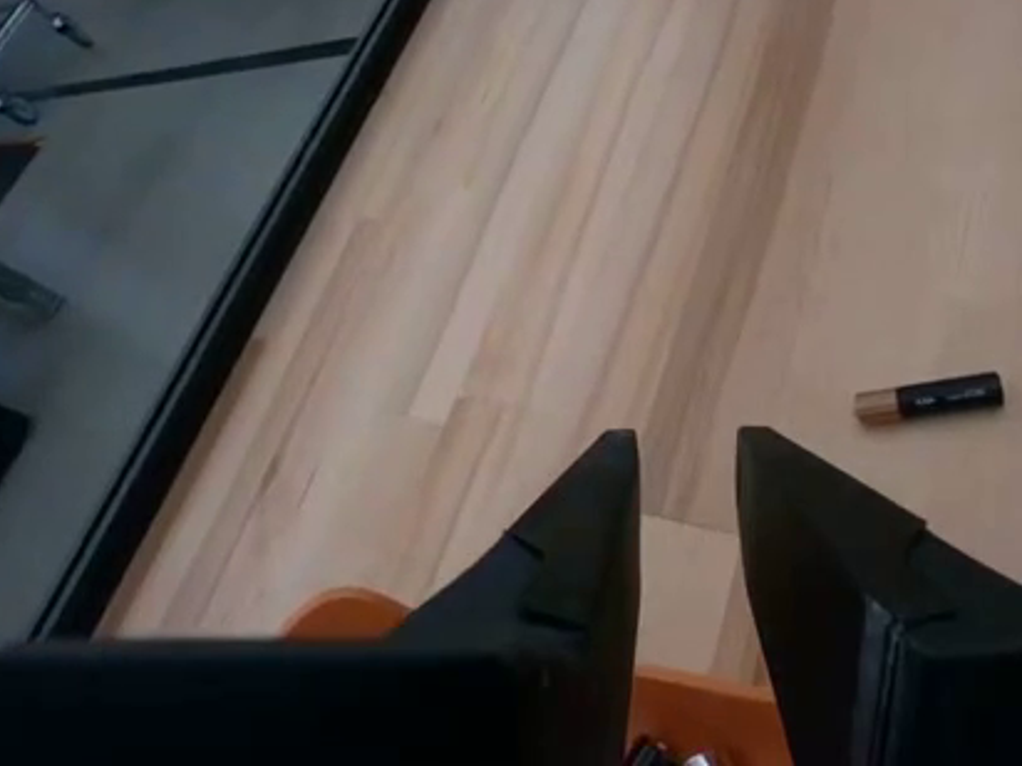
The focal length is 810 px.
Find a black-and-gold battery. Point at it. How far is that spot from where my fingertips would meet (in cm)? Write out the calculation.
Where the fingertips would meet: at (677, 467), depth: about 11.0 cm
Black-and-gold battery: at (971, 392), depth: about 23.9 cm
Ahead = object depth - fingertip depth = 23.9 - 11.0 = 12.9 cm
Right of the fingertips: about 10.0 cm
Down from the fingertips: about 0.1 cm
Distance = sqrt(ahead^2 + right^2 + down^2) = sqrt(12.9^2 + 10.0^2 + 0.1^2) = 16.3 cm
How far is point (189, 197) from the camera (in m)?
2.33
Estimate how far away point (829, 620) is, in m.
0.07
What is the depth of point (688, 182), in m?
0.34
